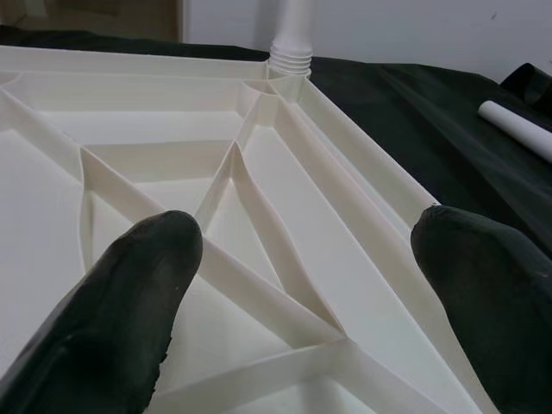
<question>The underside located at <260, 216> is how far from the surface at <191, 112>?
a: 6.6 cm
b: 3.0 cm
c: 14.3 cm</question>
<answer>c</answer>
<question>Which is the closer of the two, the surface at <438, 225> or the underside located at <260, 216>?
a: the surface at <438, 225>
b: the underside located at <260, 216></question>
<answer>a</answer>
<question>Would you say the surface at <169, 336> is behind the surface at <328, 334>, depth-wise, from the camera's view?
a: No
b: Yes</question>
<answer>a</answer>
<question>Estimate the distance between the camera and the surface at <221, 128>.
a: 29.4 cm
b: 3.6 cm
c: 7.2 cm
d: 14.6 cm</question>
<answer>a</answer>
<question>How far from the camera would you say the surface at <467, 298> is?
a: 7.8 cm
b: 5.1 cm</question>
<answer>a</answer>
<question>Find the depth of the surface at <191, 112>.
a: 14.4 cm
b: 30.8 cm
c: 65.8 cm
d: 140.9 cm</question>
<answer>b</answer>
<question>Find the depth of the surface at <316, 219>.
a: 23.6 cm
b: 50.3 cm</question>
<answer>a</answer>
